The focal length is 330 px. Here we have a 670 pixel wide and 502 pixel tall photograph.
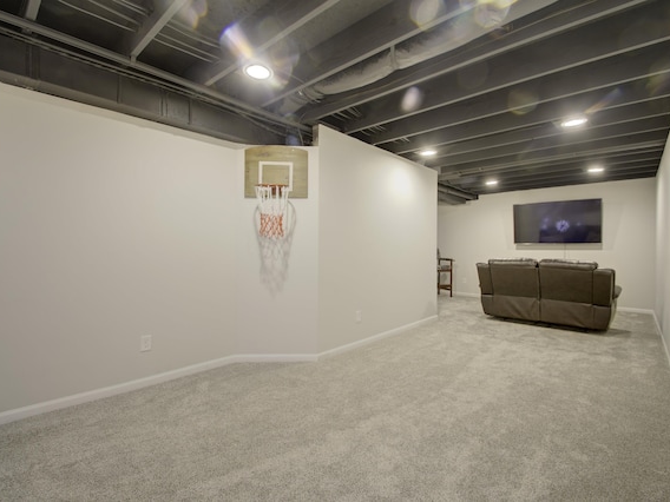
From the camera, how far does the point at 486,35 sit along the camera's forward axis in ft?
7.41

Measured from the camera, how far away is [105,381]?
8.66ft

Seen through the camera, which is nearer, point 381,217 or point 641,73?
point 641,73

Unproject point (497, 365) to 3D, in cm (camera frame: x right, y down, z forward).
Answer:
(159, 112, 320)

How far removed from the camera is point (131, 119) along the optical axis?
9.22ft

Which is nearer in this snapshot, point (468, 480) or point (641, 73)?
point (468, 480)

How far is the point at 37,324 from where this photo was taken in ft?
7.80

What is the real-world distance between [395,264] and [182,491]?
3.43 meters

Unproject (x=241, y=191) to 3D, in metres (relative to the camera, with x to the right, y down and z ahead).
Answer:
(-0.95, -0.61, 3.39)

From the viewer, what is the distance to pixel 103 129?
103 inches

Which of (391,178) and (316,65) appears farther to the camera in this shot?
(391,178)

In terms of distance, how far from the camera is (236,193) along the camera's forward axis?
3.39 meters

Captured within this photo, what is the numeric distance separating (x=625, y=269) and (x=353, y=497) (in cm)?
712

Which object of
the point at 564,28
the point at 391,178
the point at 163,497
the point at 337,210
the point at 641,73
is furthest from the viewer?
the point at 391,178

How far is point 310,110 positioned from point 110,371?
9.78ft

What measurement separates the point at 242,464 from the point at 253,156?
2.64 meters

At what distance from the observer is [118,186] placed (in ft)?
8.90

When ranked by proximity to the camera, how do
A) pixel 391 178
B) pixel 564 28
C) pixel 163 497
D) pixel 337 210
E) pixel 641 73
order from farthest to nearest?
pixel 391 178, pixel 337 210, pixel 641 73, pixel 564 28, pixel 163 497

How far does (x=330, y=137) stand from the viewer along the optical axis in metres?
3.56

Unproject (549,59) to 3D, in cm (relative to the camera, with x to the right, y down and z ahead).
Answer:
(160, -143, 243)

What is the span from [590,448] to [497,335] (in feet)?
8.40

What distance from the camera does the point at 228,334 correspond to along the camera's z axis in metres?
3.35

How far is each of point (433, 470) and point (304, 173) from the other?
106 inches
